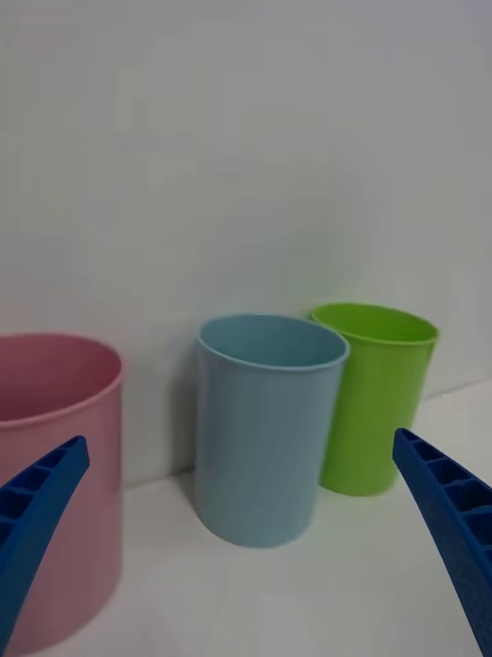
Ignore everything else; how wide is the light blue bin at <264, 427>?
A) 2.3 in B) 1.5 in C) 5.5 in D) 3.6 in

C

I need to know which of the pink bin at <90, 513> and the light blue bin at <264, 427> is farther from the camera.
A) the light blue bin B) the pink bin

A

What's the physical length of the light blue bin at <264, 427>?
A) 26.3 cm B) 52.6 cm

A

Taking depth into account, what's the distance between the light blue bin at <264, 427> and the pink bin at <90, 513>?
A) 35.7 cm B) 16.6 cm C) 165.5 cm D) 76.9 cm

B

